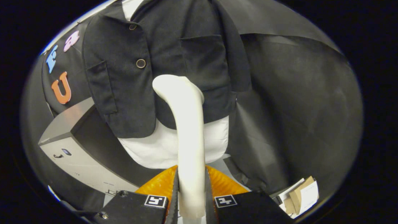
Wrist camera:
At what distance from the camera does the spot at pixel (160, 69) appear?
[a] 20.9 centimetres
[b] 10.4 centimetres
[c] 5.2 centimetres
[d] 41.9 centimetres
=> [a] 20.9 centimetres
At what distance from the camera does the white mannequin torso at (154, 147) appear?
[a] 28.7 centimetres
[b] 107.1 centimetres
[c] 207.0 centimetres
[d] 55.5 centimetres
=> [a] 28.7 centimetres
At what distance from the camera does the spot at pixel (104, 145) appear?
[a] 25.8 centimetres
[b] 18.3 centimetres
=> [a] 25.8 centimetres
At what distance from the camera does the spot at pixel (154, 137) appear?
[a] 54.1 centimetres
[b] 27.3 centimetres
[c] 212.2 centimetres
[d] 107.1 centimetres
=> [b] 27.3 centimetres
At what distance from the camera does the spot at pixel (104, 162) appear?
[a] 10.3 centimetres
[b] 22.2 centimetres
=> [b] 22.2 centimetres
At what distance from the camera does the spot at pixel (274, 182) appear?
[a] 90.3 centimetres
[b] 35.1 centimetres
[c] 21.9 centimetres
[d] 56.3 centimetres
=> [d] 56.3 centimetres
